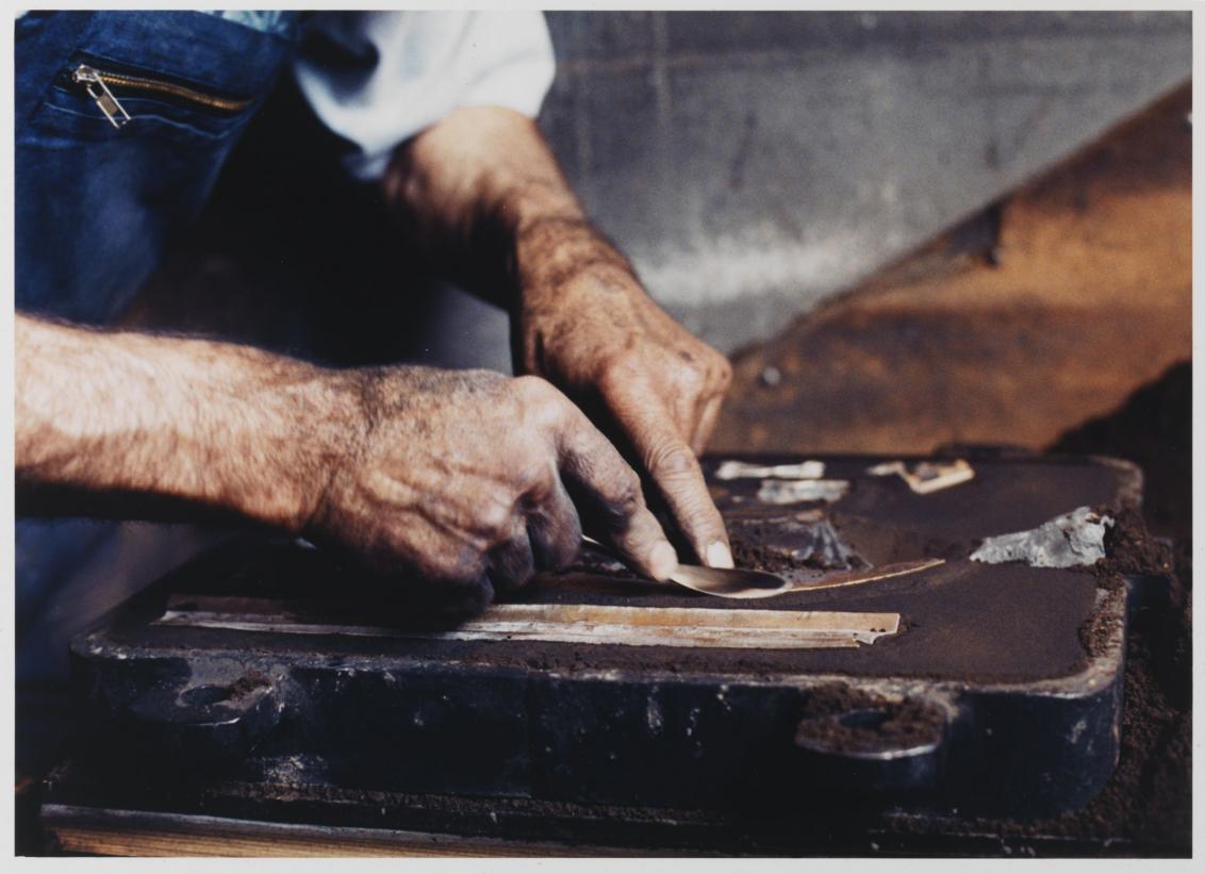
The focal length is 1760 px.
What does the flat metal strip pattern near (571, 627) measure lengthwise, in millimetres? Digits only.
276
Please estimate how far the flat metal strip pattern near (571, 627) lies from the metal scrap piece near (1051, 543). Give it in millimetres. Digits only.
203
